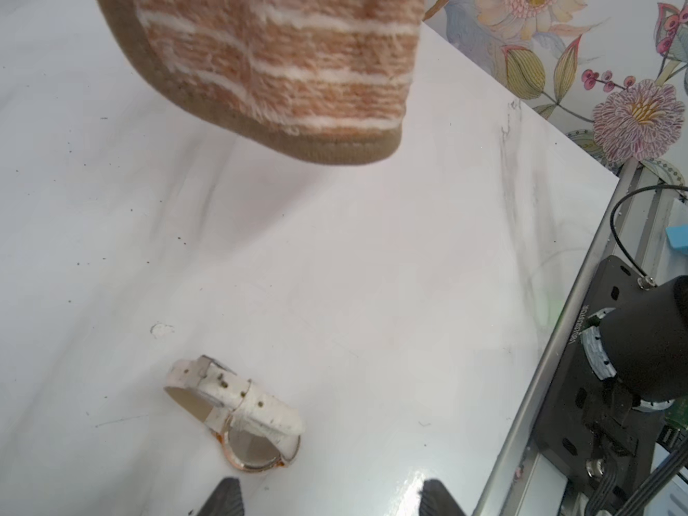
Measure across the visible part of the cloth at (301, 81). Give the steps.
Physical size ≈ 7.9 cm
Edge pixels: (147, 81), (410, 81)
Size in pixels = 410 - 147 = 263 px
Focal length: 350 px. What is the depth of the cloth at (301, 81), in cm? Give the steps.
Depth = focal length * physical size / size in pixels = 350 * 7.9 / 263 = 10.5 cm
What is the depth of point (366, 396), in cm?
18.9
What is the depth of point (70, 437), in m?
0.144
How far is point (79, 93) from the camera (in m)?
0.222
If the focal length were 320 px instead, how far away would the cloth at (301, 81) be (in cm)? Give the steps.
Depth = focal length * physical size / size in pixels = 320 * 7.9 / 263 = 9.6 cm
